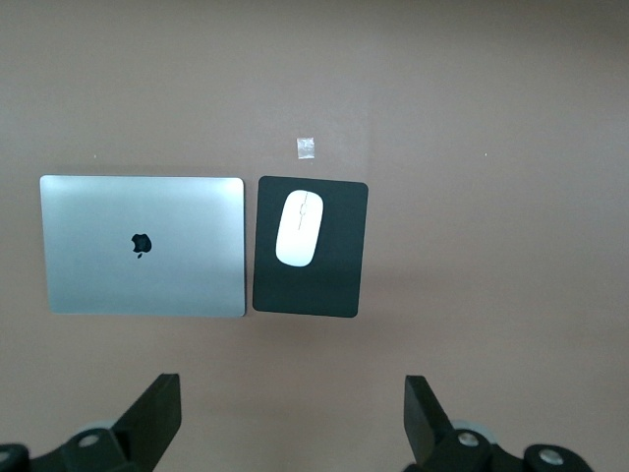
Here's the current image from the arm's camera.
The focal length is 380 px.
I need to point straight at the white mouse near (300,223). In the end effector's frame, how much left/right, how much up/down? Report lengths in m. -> Shift 0.016 meters to the left and 0.051 meters up.
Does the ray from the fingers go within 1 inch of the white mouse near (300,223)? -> no
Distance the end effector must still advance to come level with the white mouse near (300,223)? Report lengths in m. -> Close to 0.413 meters.
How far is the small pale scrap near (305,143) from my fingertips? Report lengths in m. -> The gap is 0.443 meters.
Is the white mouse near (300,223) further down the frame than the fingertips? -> No.
